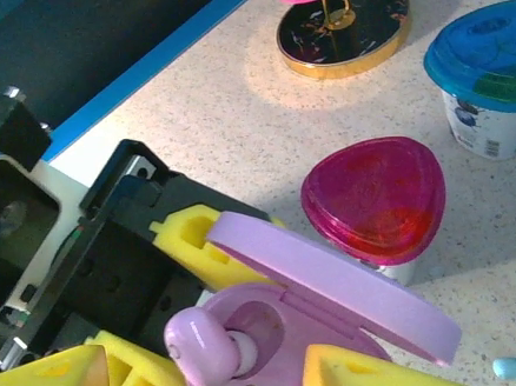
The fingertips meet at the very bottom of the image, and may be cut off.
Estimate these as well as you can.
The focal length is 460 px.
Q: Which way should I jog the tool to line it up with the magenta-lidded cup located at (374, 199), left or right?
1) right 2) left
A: 1) right
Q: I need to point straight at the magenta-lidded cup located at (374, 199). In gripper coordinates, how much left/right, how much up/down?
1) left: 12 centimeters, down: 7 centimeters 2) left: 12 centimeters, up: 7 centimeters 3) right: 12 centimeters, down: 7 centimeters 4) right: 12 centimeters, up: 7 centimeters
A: 3) right: 12 centimeters, down: 7 centimeters
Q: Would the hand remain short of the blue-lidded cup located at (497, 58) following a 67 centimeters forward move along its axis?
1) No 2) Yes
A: 1) No
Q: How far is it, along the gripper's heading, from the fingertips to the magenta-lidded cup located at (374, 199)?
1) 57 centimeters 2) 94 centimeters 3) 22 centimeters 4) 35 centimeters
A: 3) 22 centimeters
